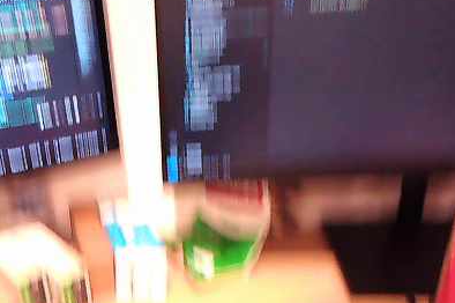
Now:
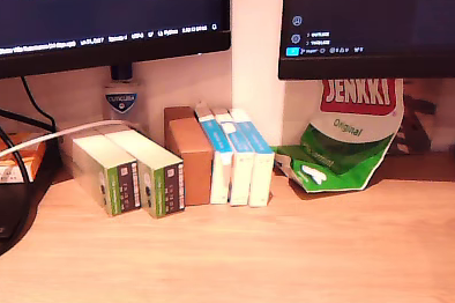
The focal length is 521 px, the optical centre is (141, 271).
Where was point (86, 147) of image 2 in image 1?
out of view
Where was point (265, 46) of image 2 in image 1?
[153, 152]
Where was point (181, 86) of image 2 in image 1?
[83, 185]
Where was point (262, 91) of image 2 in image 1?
[155, 188]
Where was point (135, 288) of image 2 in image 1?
out of view
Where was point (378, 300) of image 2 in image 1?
out of view
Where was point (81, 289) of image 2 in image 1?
out of view
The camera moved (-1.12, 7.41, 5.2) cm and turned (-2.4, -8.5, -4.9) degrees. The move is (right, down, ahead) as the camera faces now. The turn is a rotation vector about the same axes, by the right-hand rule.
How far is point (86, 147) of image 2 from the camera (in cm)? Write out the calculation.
Match in image 1: out of view, so can't triangulate
Depth: about 51.7 cm
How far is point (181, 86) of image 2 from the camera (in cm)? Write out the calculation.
Match in image 1: (83, 185)
Lens distortion: small
Without the rotation = (83, 185) rotated by (2.4, 8.5, 4.9) degrees = (169, 161)
Shift in y = 161 - 86 = 75 px
Pixels from centre = 161 - 271 = -110 px
Depth = (focal length * move down - pixels from centre * move ahead) / shift = (521 * 7.41 - (-110) * 5.2) / 75 = (3860.61 - (-572)) / 75 = 4432.61 / 75 = 59.1 cm
